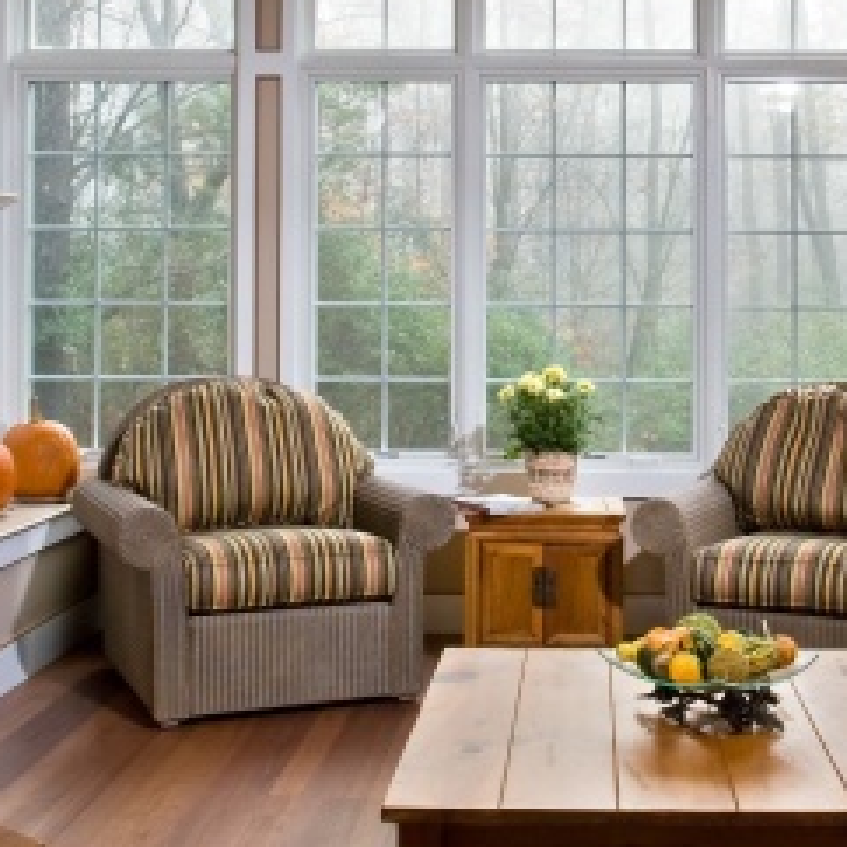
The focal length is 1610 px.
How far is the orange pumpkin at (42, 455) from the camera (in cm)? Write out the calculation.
Opposite edges: (42, 417), (42, 502)
Real span ~ 29.1 cm
Span in pixels = 502 - 417 = 85 px
Distance from the camera = focal length * real span / span in pixels = 1610 * 29.1 / 85 = 551.2 cm
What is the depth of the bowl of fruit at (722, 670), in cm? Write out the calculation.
Opposite edges: (605, 652), (778, 698)
Real span ~ 33.2 cm
Span in pixels = sqrt((778 - 605)**2 + (698 - 652)**2) = 179 px
Distance from the camera = focal length * real span / span in pixels = 1610 * 33.2 / 179 = 298.6 cm
